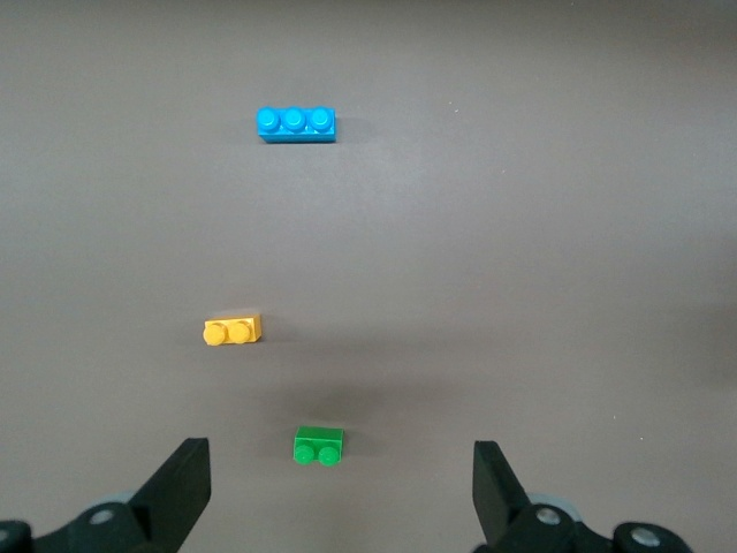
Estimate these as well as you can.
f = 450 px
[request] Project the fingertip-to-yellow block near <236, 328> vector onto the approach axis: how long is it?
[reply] 39.0 centimeters
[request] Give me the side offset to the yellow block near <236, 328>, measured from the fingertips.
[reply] 15.9 centimeters to the left
